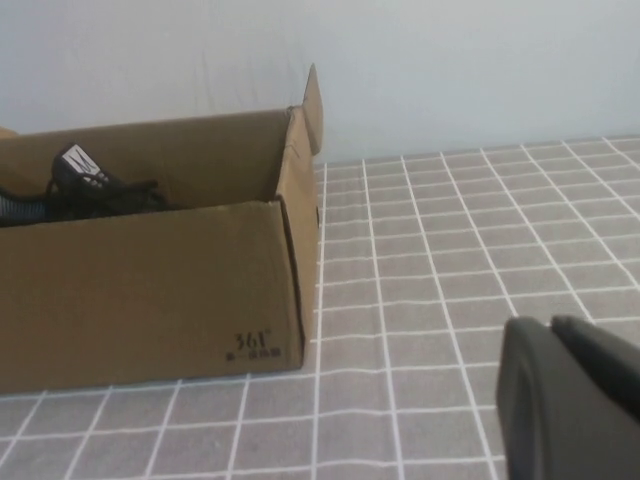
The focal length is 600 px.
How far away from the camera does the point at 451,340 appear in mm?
424

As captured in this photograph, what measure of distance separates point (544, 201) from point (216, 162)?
12.84 inches

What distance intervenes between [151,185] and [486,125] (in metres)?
0.436

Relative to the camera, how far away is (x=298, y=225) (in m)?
0.407

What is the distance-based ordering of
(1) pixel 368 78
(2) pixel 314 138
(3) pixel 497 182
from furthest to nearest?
1. (1) pixel 368 78
2. (3) pixel 497 182
3. (2) pixel 314 138

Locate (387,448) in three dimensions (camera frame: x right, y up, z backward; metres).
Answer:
(0.043, -0.115, -0.343)

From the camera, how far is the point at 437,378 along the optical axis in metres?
0.391

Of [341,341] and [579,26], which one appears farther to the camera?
[579,26]

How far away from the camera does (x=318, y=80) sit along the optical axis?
0.733 m

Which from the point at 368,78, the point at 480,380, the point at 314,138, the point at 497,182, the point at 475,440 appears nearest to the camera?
the point at 475,440

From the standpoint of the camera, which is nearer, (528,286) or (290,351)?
(290,351)

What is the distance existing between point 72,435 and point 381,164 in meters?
0.489

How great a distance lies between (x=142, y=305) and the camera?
1.261 ft

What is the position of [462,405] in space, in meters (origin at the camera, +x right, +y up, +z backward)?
(0.092, -0.096, -0.367)

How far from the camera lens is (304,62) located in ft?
2.377

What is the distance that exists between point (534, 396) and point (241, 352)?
0.325 m

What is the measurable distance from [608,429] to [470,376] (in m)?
0.319

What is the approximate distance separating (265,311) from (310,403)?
65mm

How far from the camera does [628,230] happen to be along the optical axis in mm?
537

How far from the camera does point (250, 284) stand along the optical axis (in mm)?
376

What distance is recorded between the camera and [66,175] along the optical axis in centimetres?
47.7

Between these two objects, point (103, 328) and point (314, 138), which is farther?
point (314, 138)

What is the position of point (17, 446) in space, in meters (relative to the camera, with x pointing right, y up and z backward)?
(-0.183, -0.125, -0.378)
